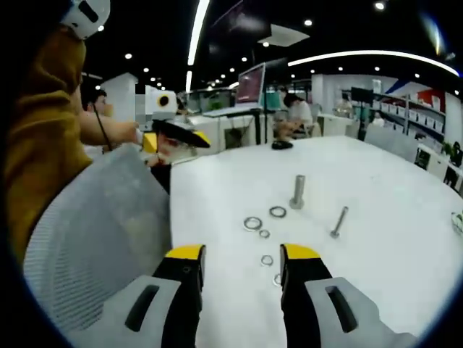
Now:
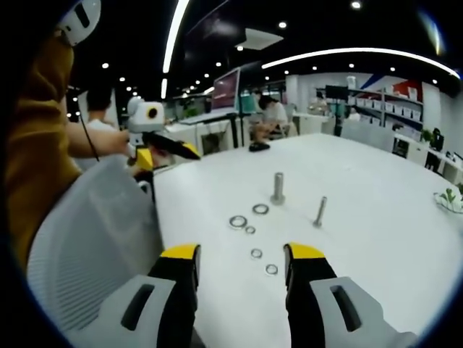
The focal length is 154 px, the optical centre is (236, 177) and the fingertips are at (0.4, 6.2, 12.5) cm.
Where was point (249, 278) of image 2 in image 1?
[259, 286]
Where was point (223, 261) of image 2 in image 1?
[232, 264]
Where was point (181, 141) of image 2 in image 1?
[192, 129]
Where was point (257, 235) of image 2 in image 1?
[271, 239]
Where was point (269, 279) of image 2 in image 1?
[276, 289]
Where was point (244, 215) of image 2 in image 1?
[259, 217]
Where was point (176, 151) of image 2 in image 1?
[187, 140]
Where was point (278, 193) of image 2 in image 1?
[298, 196]
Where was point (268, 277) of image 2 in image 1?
[276, 287]
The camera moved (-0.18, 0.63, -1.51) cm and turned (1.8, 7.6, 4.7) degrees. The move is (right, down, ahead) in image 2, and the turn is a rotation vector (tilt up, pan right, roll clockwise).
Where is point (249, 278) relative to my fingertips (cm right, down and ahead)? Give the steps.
In image 1: (259, 286)
Lens distortion: too large to triangulate
Depth by eye ≈ 17.0 cm
Right of the camera ≈ 1.8 cm
Down from the camera ≈ 13.3 cm
Offset = (right, down, depth) - fingertips = (1.8, 13.3, 17.0) - (0.4, 6.2, 12.5) = (1.4, 7.1, 4.5) cm
Between the fingers? no
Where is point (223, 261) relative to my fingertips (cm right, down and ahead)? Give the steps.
In image 1: (232, 264)
Lens distortion: too large to triangulate
Depth by eye ≈ 19.9 cm
Right of the camera ≈ -1.9 cm
Down from the camera ≈ 12.2 cm
Offset = (right, down, depth) - fingertips = (-1.9, 12.2, 19.9) - (0.4, 6.2, 12.5) = (-2.3, 6.0, 7.4) cm
Between the fingers? no
